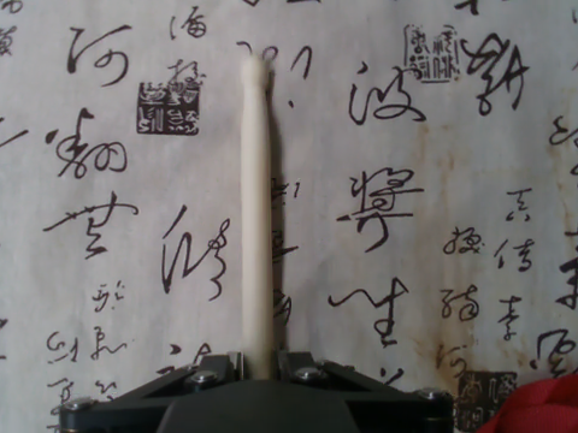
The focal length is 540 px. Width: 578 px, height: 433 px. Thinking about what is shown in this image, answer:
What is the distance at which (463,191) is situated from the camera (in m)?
0.283

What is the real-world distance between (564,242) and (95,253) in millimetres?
238

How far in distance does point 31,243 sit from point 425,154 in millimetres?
205

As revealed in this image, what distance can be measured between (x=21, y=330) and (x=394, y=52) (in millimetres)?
236

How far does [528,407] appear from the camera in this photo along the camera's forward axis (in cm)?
27.1

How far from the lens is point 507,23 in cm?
29.0

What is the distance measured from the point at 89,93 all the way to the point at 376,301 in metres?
0.180

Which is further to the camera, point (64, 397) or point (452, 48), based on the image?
point (452, 48)

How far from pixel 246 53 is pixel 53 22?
10.1cm

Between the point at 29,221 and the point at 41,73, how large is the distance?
7.6 centimetres

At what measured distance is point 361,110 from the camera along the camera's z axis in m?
0.282

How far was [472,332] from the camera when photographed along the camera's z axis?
0.279 meters

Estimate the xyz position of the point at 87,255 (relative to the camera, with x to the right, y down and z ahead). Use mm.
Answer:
(-102, 20, 270)

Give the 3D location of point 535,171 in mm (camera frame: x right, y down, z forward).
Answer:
(126, -23, 286)

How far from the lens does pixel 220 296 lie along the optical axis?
0.273 m

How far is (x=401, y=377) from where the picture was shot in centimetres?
27.5

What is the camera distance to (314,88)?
0.280 meters

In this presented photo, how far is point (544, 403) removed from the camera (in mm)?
271

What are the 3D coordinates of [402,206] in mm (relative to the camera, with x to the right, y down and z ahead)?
(58, -5, 281)
